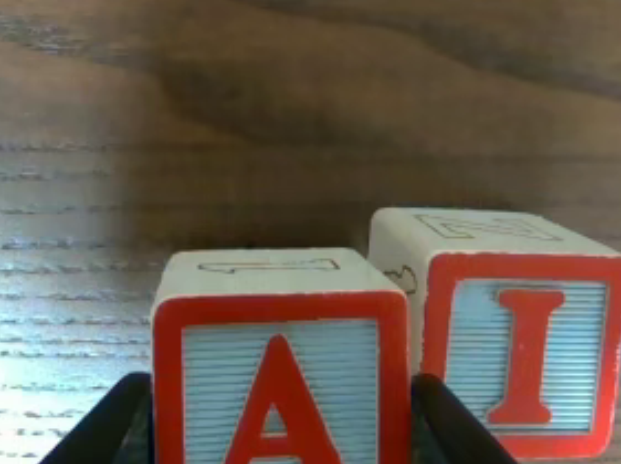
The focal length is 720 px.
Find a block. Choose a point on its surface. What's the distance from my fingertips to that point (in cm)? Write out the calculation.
Where the fingertips would meet: pixel (268, 411), depth ≈ 9.5 cm
Block: pixel (281, 407), depth ≈ 8.0 cm
Forward = object depth − fingertip depth = 8.0 − 9.5 = -1.5 cm
Right of the fingertips ≈ 0.2 cm
Down from the fingertips ≈ -0.6 cm
Distance = √(forward² + right² + down²) = √((-1.5)² + 0.2² + (-0.6)²) = 1.6 cm
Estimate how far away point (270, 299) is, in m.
0.081
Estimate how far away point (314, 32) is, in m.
0.120
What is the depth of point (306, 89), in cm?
12.1
